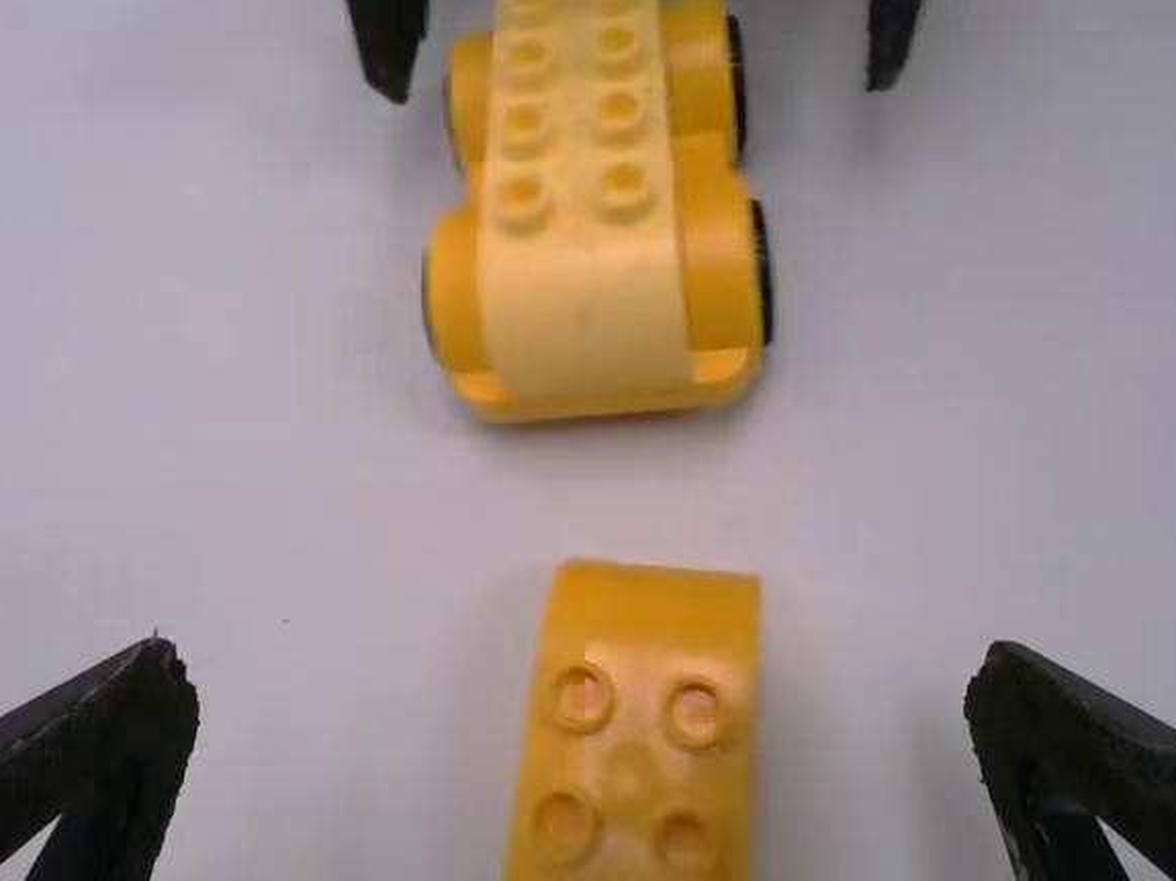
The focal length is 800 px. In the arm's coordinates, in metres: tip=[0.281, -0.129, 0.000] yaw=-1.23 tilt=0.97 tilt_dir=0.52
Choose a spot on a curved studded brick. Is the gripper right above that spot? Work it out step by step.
Curved studded brick: pixel (632, 747)
Spot straight below the gripper: (603, 704)
Error right in the picture ≈ 0.003 m
Error up in the picture ≈ -0.005 m
Picture right, in the arm's axes = (cos(yaw), sin(yaw)) = (cos(-1.23), sin(-1.23)) = (0.334, -0.942)
Picture up, in the arm's axes = (-sin(yaw), cos(yaw)) = (0.942, 0.334)
Move = error right · picture right + error up · picture up = 0.003 · (0.334, -0.942) + (-0.005) · (0.942, 0.334) = (-0.004, -0.004) m
Target = tip + move = (0.281, -0.129) + (-0.004, -0.004) = (0.277, -0.133) m
Distance to move = √((-0.004)² + (-0.004)²) = 0.006 m
Lined up (within 0.02 m)? 0.006 < 0.02, so yes
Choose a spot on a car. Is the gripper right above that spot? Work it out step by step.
Car: pixel (583, 229)
Spot straight below the gripper: (603, 704)
Error right in the picture ≈ 0.003 m
Error up in the picture ≈ 0.067 m
Picture right, in the arm's axes = (cos(yaw), sin(yaw)) = (cos(-1.23), sin(-1.23)) = (0.334, -0.942)
Picture up, in the arm's axes = (-sin(yaw), cos(yaw)) = (0.942, 0.334)
Move = error right · picture right + error up · picture up = 0.003 · (0.334, -0.942) + 0.067 · (0.942, 0.334) = (0.064, 0.020) m
Target = tip + move = (0.281, -0.129) + (0.064, 0.020) = (0.345, -0.109) m
Distance to move = √(0.064² + 0.020²) = 0.067 m
Lined up (within 0.02 m)? 0.067 ≥ 0.02, so no
